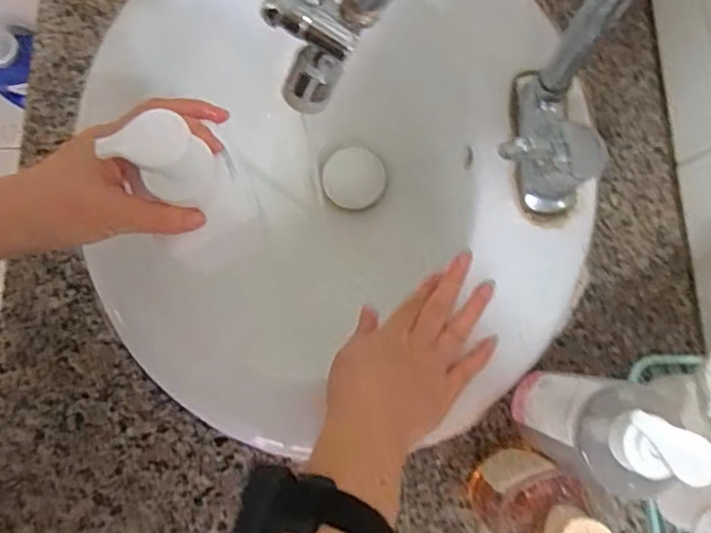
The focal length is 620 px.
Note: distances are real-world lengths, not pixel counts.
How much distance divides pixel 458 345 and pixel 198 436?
0.713ft

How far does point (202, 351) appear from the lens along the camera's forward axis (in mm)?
549

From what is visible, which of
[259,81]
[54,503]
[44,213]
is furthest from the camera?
[259,81]

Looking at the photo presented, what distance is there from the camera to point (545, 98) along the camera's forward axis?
1.636 feet

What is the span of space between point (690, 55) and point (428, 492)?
42.4 cm

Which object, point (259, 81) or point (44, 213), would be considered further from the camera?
point (259, 81)

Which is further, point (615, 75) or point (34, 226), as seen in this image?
point (615, 75)

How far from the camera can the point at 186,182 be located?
377 mm

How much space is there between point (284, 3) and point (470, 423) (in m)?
0.372

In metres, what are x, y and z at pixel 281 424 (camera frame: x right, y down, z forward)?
(-0.060, 0.119, 0.521)

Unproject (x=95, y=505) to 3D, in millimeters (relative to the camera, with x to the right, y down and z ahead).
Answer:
(-201, 178, 513)

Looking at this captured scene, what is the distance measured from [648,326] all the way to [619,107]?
0.191 meters

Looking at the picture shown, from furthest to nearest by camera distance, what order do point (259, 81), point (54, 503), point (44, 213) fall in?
point (259, 81), point (54, 503), point (44, 213)

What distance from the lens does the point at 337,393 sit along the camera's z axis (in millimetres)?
463

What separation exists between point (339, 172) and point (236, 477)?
303 millimetres

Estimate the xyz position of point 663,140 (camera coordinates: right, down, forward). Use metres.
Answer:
(0.276, -0.116, 0.554)

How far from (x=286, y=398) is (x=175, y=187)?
8.56 inches

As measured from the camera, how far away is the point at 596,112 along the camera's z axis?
1.810 ft

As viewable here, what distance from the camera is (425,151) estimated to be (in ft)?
2.141

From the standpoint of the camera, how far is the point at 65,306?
0.524 m

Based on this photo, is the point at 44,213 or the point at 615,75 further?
the point at 615,75

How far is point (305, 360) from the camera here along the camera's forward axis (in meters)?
0.539

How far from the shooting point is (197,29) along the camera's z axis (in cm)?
56.8
